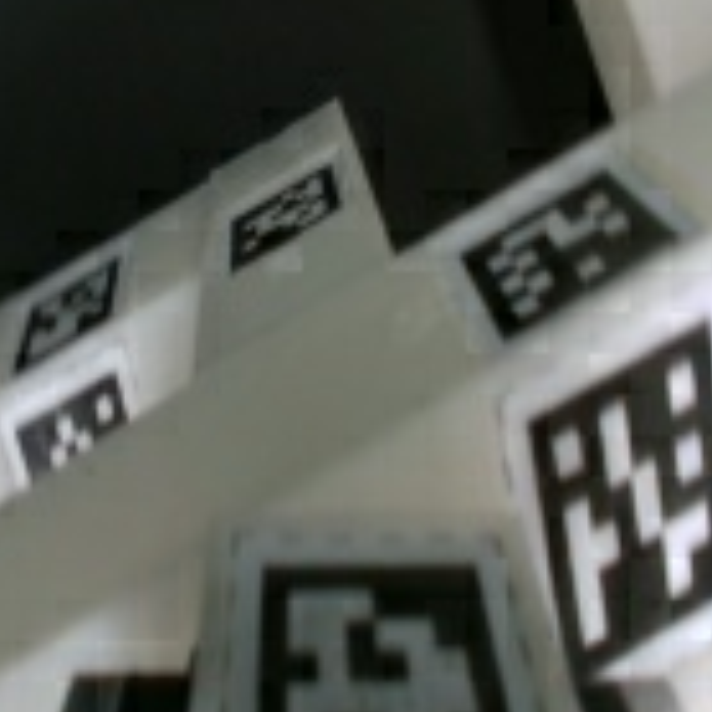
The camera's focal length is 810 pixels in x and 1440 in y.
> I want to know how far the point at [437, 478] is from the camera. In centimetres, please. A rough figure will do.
9 centimetres
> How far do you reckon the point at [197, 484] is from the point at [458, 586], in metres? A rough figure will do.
0.03 metres
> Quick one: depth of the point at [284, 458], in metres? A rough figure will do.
0.09 metres
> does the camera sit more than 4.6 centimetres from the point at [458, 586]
yes
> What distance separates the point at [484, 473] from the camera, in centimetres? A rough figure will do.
9 centimetres
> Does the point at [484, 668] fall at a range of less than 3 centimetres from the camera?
no
